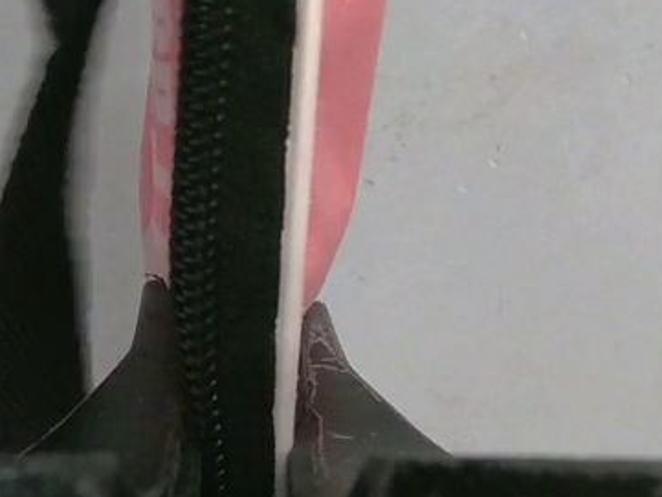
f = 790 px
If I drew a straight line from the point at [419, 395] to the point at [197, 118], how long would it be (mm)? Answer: 231 millimeters
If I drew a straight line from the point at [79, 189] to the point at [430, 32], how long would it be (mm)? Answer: 161 millimeters
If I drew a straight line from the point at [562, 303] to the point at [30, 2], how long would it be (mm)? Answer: 243 millimeters
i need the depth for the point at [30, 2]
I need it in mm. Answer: 320 millimeters
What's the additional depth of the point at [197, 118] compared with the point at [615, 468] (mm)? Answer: 39 millimeters
